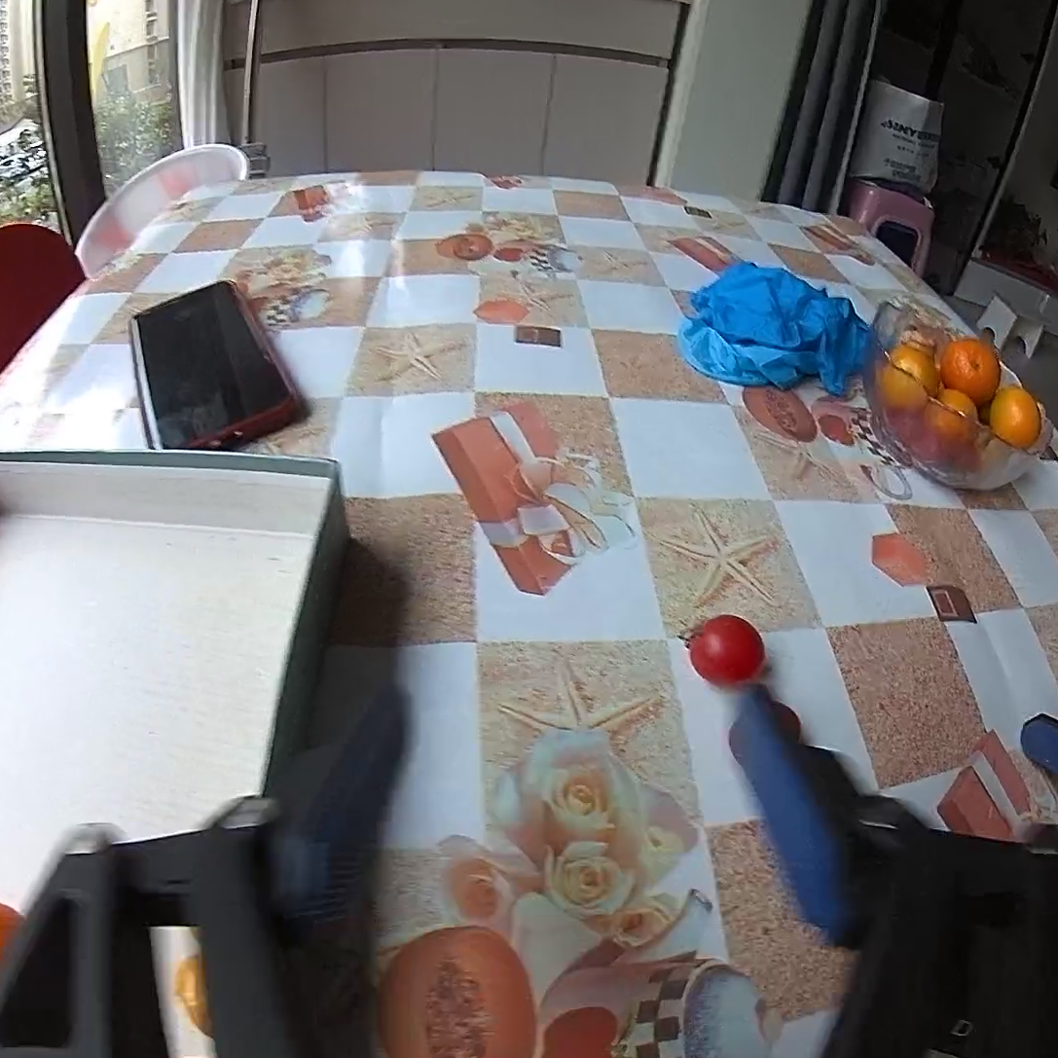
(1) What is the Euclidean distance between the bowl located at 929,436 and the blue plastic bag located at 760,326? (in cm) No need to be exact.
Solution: 11
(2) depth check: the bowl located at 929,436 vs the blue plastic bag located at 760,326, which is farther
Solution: blue plastic bag
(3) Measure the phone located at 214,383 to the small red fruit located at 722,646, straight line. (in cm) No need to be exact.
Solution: 25
